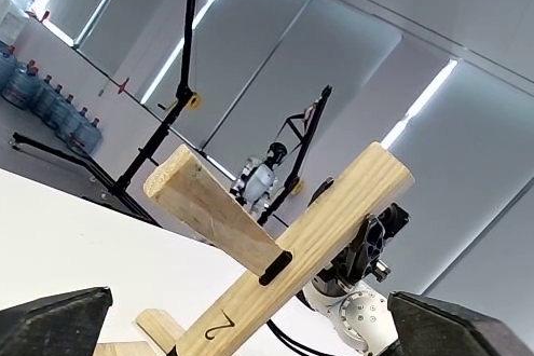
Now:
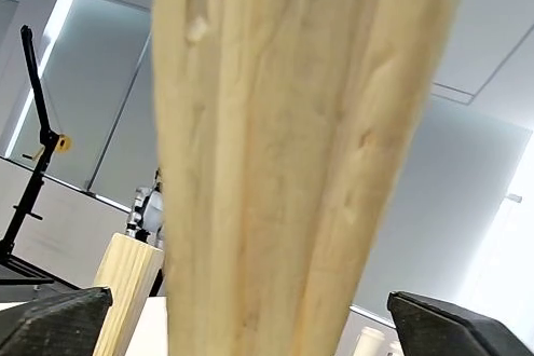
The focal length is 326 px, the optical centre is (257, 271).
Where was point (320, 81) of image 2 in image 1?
out of view
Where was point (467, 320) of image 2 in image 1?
on the gripper
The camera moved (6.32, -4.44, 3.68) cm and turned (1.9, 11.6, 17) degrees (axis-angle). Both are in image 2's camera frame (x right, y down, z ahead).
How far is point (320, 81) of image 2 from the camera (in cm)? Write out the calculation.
Same point in image 1: out of view, so can't triangulate
Depth ≈ 6.5 cm
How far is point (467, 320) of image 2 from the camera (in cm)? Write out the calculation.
Same point in image 1: it moves with the camera, so can't triangulate
Depth ≈ 7.6 cm
